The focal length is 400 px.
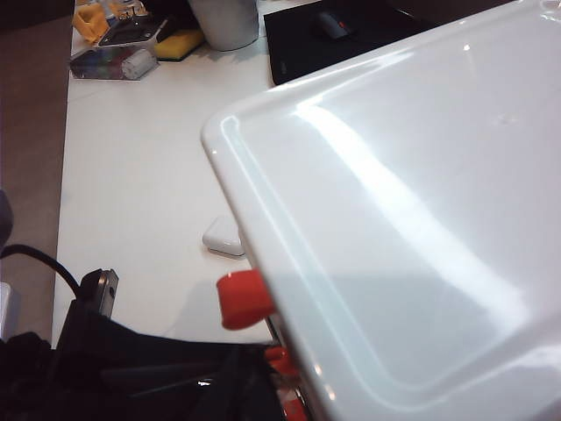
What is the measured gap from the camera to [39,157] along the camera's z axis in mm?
2153

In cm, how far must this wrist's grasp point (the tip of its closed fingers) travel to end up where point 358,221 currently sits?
4.3

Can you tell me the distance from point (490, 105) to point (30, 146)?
264.0 centimetres

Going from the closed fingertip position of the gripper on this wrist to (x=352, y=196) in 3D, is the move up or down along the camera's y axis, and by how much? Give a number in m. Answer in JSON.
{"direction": "up", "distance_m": 0.041}

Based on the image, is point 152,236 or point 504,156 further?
point 152,236

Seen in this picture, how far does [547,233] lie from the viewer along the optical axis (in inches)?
3.38

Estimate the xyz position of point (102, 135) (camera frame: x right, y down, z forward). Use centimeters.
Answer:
(-31.5, -12.7, 69.1)

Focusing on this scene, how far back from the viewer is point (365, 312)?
7.8 cm

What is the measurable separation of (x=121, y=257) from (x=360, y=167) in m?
0.414

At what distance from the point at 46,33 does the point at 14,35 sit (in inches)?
18.56

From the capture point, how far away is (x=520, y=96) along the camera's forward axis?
124mm

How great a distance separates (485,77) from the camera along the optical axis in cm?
13.4

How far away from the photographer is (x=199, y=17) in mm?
826

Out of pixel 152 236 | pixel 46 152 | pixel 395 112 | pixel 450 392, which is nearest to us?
pixel 450 392

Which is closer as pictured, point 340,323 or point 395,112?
point 340,323

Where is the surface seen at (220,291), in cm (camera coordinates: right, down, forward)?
(-2.0, 2.5, 12.1)

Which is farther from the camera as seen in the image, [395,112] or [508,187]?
[395,112]

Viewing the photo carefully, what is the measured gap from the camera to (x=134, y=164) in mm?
603

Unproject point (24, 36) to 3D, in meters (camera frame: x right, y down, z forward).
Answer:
(-2.514, -1.667, 3.840)

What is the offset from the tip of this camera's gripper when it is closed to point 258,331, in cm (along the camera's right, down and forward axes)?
(-1.5, 7.2, 26.0)

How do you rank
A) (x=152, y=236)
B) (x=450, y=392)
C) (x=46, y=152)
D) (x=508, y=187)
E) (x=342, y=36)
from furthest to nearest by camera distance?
(x=46, y=152) → (x=342, y=36) → (x=152, y=236) → (x=508, y=187) → (x=450, y=392)

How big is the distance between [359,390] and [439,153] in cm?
7.0

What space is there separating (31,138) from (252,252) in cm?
270.9

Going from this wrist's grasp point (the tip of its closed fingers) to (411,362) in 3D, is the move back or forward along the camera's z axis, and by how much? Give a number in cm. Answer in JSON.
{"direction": "back", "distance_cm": 2.6}

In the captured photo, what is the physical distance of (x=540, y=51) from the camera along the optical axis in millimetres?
140

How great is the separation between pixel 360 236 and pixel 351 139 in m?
0.041

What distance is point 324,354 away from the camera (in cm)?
7.4
